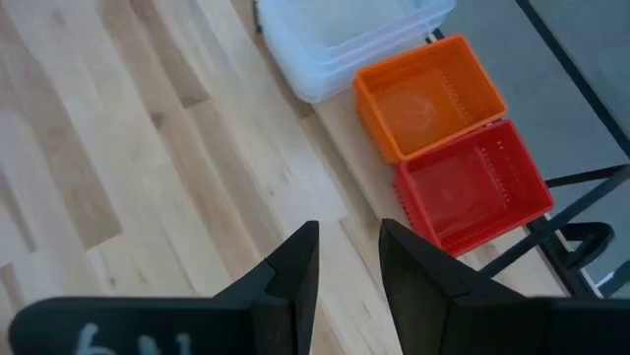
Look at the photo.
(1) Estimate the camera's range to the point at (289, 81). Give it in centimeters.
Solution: Approximately 43.2 centimeters
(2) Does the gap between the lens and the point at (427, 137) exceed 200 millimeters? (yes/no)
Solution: Yes
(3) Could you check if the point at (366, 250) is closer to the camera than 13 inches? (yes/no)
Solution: No
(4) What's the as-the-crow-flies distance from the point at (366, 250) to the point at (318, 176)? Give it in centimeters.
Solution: Approximately 12.1 centimeters
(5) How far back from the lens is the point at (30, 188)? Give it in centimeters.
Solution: Approximately 39.2 centimeters
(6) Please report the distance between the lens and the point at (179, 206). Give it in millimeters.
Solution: Approximately 412 millimeters
